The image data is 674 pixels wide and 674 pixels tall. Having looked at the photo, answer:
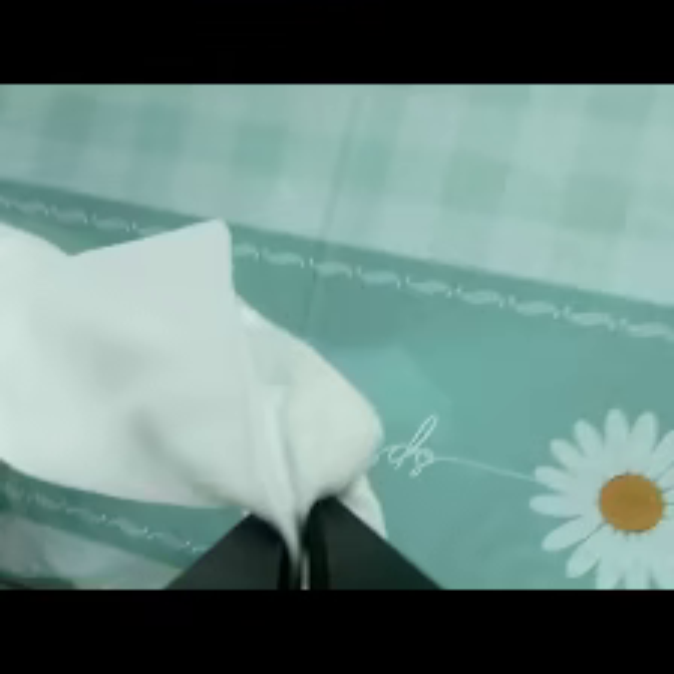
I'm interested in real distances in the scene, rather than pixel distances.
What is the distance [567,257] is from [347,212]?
0.503 ft

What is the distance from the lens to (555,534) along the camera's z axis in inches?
17.73

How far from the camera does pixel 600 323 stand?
1.496 feet

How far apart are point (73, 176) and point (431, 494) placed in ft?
1.192

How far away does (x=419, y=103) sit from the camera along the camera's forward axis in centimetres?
49.3

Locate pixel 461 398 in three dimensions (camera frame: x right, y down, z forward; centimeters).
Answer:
(11.6, 1.7, 47.2)

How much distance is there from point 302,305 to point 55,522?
0.822 ft

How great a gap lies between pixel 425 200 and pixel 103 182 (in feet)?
0.808

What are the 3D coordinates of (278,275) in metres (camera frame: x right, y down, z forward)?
(-0.010, -0.073, 0.505)

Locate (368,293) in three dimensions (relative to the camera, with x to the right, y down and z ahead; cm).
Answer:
(5.4, -5.8, 49.0)

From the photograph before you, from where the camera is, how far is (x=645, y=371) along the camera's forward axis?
1.468 ft

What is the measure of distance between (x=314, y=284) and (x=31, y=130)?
10.26 inches

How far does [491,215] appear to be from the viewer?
1.563 ft

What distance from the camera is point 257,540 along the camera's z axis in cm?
15.6

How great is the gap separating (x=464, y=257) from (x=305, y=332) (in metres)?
0.123

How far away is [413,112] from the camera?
0.493 meters

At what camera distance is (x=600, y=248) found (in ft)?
1.508

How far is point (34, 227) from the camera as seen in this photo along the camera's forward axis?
544 millimetres
